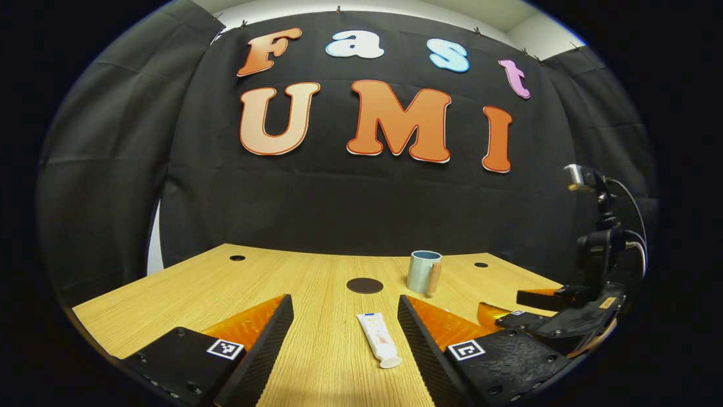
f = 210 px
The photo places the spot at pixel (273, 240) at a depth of 72.6 centimetres.
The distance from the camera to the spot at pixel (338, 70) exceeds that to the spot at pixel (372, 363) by 44.0 centimetres.
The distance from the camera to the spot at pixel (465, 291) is 45.7 centimetres.
